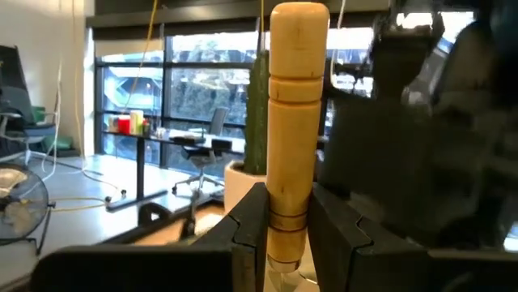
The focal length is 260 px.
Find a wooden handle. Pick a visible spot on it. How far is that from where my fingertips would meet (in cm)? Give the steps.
Where the fingertips would meet: pixel (285, 194), depth ≈ 11.0 cm
Wooden handle: pixel (293, 122), depth ≈ 8.5 cm
Ahead = object depth - fingertip depth = 8.5 - 11.0 = -2.5 cm
Right of the fingertips ≈ 0.0 cm
Down from the fingertips ≈ -2.8 cm
Total distance = √(ahead² + right² + down²) = √((-2.5)² + 0.0² + (-2.8)²) = 3.8 cm
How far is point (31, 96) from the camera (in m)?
3.753
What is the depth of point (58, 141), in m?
3.988
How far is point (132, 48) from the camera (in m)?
3.904
